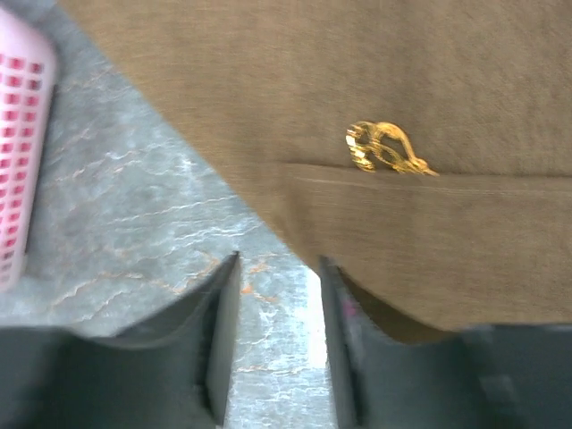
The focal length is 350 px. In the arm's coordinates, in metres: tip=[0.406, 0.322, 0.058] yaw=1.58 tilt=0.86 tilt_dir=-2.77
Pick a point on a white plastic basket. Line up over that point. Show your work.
White plastic basket: at (29, 66)
Where the gripper would land: (310, 248)
Offset right in the picture ~ -0.167 m
Offset up in the picture ~ 0.108 m
Picture right, in the arm's axes = (cos(yaw), sin(yaw)) = (cos(1.58), sin(1.58)) = (-0.009, 1.000)
Picture up, in the arm's axes = (-sin(yaw), cos(yaw)) = (-1.000, -0.009)
Move = offset right * picture right + offset up * picture up = -0.167 * (-0.009, 1.000) + 0.108 * (-1.000, -0.009) = (-0.106, -0.168) m
Goal = tip + move = (0.406, 0.322) + (-0.106, -0.168) = (0.300, 0.154) m
Distance to move = sqrt((-0.106)**2 + (-0.168)**2) = 0.199 m
Lined up to begin with (within 0.02 m)? 0.199 >= 0.02, so no
